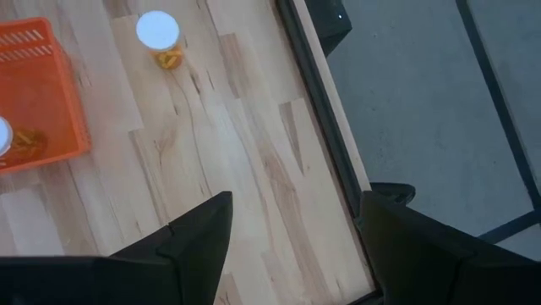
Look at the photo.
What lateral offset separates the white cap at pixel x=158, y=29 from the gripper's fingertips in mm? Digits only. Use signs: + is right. -136
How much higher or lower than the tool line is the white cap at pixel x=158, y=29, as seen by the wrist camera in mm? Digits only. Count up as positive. 79
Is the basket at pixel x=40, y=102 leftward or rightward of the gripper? left
